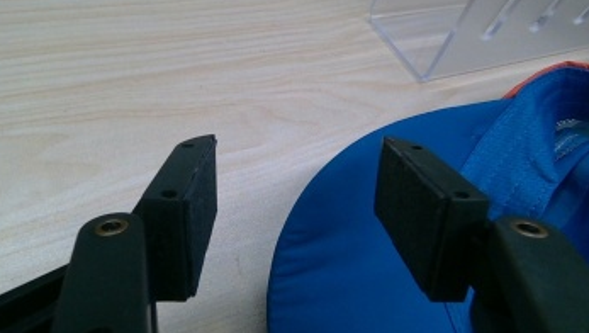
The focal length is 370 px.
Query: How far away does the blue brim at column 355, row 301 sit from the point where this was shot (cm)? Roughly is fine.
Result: 12
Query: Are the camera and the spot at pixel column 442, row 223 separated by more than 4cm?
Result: Yes.
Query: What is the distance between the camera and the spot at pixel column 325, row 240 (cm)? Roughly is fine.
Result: 12
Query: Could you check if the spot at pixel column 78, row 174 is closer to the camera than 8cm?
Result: No.
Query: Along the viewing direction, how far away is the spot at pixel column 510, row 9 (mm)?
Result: 196
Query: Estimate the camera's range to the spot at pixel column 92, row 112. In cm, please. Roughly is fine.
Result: 17
